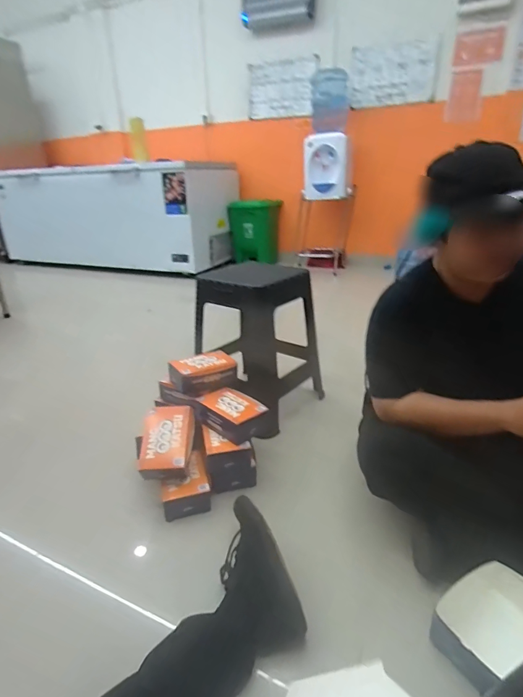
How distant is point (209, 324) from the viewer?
4.387 feet

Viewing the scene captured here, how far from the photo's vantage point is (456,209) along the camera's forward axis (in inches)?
28.78

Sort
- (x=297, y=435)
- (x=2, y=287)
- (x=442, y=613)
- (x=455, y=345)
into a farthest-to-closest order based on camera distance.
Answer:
1. (x=2, y=287)
2. (x=297, y=435)
3. (x=455, y=345)
4. (x=442, y=613)

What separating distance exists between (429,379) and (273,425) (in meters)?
0.513

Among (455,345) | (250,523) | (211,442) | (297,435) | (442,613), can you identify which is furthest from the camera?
(297,435)

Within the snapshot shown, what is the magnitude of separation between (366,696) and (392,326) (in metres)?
0.663

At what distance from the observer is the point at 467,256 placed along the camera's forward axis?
0.730 m

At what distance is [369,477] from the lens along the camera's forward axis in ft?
3.290

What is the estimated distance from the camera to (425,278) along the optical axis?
863mm

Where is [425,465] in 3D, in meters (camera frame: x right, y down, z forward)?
(0.404, 0.288, 0.969)

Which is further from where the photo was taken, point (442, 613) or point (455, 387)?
point (455, 387)

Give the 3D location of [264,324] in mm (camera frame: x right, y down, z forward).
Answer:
(10, -90, 1481)

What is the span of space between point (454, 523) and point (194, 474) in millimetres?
623

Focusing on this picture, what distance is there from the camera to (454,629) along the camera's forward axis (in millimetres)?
619

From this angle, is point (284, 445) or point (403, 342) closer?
point (403, 342)

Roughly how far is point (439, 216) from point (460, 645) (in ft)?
2.437

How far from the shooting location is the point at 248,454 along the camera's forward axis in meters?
0.990

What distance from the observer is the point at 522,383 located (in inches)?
34.45

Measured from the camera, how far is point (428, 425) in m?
0.797

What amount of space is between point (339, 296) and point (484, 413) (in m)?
2.072

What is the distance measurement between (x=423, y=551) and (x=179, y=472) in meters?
0.562

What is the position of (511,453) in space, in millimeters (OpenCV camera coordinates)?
(559, 236, 880)
